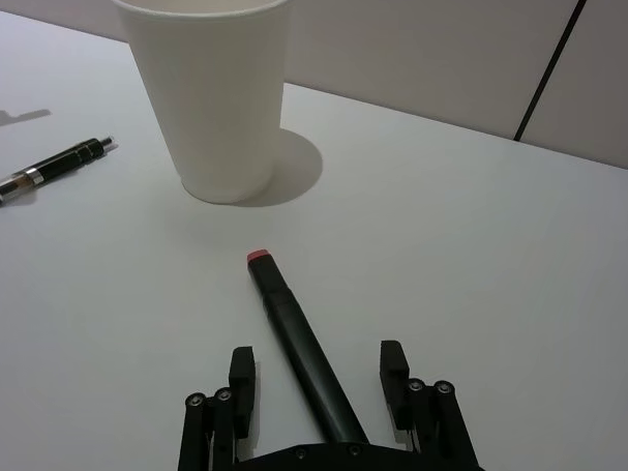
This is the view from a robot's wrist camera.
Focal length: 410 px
**Which is nearer to us in this shot, the white paper cup located at (214, 95) or the spot at pixel (119, 144)?**
white paper cup located at (214, 95)

**Which is nearer to us in this shot, the spot at pixel (475, 76) or the spot at pixel (259, 236)?**
spot at pixel (259, 236)

**Which is nearer to us in this shot, the spot at pixel (374, 357) or the spot at pixel (335, 146)?**
spot at pixel (374, 357)

**distance camera the spot at pixel (369, 52)
I need it in centimeters.**
33.1

**Distance of the spot at pixel (526, 150) from the lens, in centimeters?**
31.5

